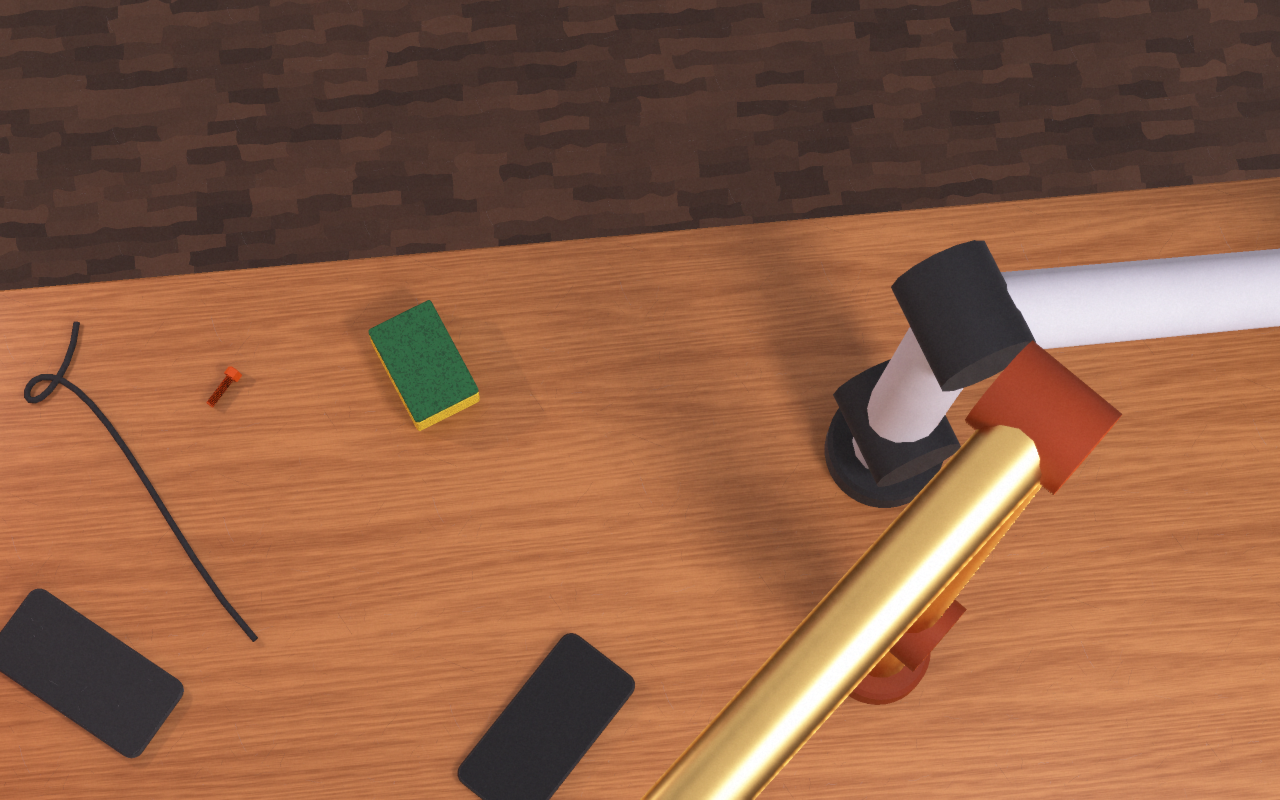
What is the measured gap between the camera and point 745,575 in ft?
6.994

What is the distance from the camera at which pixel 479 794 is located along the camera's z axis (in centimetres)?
206.8

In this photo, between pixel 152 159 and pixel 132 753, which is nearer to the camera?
pixel 132 753

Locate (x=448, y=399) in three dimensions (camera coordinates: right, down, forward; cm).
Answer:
(-16.2, 0.0, 213.2)

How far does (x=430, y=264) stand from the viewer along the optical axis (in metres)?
2.200

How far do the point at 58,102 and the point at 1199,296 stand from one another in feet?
5.710

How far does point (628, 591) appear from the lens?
2.126 meters

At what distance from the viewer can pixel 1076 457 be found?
148.7cm

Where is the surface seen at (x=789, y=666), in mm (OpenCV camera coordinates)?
(87, 156, 1474)

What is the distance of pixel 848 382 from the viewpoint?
2047 millimetres

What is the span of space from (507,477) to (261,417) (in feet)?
0.714

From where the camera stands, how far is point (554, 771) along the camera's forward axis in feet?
6.807

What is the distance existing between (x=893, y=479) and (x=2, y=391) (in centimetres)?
76.4

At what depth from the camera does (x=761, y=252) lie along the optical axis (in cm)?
221.1

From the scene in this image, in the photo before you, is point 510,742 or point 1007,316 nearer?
point 1007,316

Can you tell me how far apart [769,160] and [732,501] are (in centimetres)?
106.9
